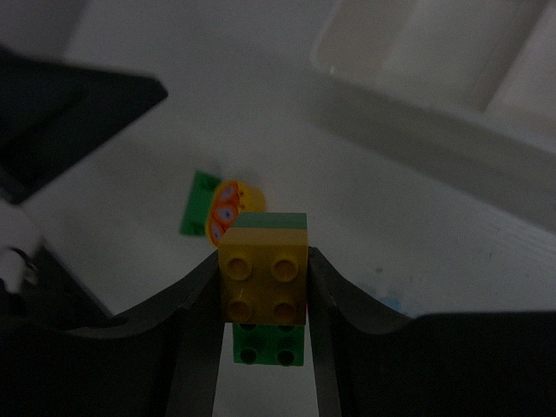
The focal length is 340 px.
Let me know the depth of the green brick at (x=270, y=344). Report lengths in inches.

about 5.8 inches

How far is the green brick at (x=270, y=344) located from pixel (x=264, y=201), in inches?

about 7.4 inches

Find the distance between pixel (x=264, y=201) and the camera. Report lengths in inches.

about 12.7 inches

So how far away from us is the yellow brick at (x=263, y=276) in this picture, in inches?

about 4.8 inches

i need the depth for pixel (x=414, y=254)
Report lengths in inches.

about 10.4 inches

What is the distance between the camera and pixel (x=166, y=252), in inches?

about 14.6 inches

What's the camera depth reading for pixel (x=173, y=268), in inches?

about 14.3 inches

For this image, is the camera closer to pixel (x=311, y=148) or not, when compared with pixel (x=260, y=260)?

no

